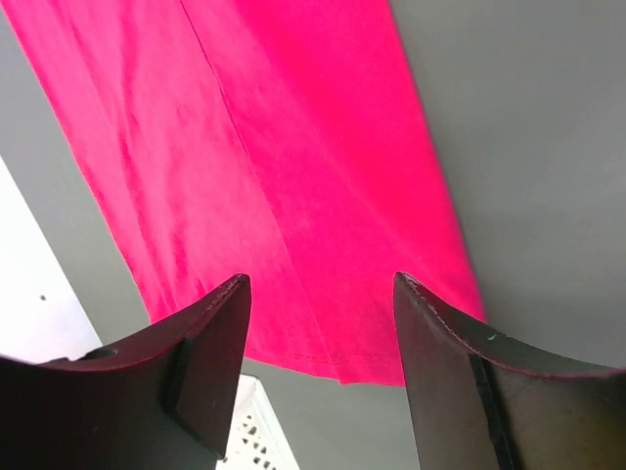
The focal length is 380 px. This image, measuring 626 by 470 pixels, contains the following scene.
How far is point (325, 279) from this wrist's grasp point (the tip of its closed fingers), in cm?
9.4

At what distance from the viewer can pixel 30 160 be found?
0.45 metres

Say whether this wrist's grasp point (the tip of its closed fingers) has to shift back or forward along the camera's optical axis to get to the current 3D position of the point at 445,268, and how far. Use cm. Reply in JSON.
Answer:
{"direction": "forward", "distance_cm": 4.1}

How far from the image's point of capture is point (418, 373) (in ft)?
0.37

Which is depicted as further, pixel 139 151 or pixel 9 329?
pixel 9 329

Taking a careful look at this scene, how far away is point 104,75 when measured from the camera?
0.945 ft

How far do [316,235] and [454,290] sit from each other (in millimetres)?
85

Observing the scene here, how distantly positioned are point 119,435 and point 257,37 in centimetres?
19.2

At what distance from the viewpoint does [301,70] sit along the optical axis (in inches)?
7.54

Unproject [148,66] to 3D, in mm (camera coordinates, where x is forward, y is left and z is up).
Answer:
(257, 115, 115)

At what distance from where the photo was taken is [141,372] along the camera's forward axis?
6.3 centimetres

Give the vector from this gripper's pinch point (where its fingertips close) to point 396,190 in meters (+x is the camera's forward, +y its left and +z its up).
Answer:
(0.039, -0.038, 0.041)

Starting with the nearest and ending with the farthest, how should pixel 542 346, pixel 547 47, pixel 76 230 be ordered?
pixel 547 47
pixel 542 346
pixel 76 230

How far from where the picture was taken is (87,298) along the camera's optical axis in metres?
0.53

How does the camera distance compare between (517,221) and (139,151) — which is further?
(139,151)

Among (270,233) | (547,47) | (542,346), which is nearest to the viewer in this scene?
(547,47)

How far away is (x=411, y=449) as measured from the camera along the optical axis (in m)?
0.27

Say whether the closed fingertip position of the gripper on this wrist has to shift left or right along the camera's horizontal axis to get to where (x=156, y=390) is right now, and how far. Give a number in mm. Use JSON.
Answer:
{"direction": "left", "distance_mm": 30}

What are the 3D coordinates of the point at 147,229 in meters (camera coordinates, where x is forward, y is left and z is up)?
(0.348, 0.156, 0.006)

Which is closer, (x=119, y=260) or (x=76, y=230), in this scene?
(x=119, y=260)

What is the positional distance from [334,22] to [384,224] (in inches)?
3.91

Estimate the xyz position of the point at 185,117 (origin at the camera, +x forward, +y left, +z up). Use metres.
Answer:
(0.257, 0.090, 0.080)

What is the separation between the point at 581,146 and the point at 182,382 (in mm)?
155

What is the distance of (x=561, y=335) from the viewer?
0.17 metres

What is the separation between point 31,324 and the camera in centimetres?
51.2

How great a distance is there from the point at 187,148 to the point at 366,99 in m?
0.15

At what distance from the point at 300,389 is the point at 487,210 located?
22.0 centimetres
